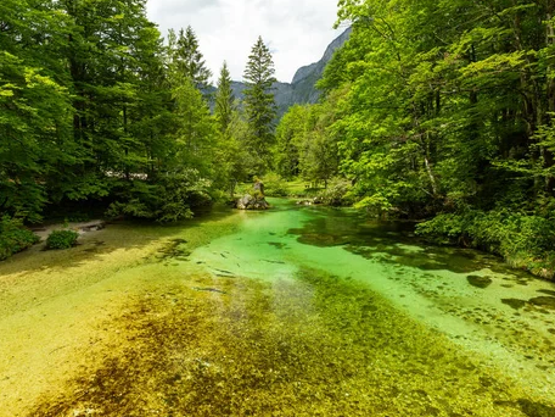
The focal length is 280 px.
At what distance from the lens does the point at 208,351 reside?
12.6 feet

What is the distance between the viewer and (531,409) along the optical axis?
125 inches

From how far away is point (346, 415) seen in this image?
2.89 metres

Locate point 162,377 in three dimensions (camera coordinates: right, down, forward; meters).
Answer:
(-1.40, 2.04, 3.25)

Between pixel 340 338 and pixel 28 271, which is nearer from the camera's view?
pixel 340 338

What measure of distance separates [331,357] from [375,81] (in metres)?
11.5

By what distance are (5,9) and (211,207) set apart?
15124mm

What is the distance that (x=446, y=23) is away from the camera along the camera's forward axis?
11283mm

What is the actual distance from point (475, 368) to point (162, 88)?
19251mm

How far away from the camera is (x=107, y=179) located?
13.6m

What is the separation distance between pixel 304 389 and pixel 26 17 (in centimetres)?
1373

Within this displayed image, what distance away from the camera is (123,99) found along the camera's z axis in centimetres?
1452

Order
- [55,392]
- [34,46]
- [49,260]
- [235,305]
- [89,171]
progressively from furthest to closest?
[89,171] → [34,46] → [49,260] → [235,305] → [55,392]

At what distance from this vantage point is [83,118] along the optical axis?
1433 cm

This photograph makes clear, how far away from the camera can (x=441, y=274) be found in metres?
7.57

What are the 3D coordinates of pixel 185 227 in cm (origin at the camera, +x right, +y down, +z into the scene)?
(-456, 94, 1355)

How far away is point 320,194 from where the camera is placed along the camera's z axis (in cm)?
2654

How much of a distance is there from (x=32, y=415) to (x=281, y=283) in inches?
197

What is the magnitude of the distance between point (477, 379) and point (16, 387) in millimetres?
5432

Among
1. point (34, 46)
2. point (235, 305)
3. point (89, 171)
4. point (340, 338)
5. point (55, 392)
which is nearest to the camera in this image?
point (55, 392)

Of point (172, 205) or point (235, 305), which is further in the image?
point (172, 205)

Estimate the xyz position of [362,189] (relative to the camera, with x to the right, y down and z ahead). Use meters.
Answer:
(3.60, -0.79, 12.76)

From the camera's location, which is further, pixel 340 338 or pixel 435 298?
pixel 435 298
